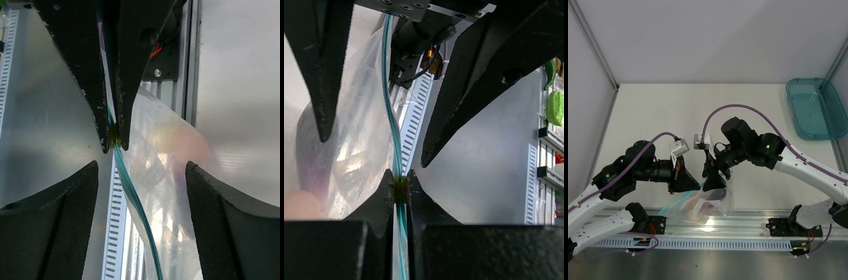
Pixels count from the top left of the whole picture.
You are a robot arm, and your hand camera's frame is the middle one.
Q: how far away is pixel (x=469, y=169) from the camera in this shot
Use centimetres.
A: approximately 56.4 cm
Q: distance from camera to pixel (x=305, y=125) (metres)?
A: approximately 0.371 m
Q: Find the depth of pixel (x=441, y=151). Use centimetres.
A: approximately 52.9 cm
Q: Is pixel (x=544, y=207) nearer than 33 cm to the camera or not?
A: no
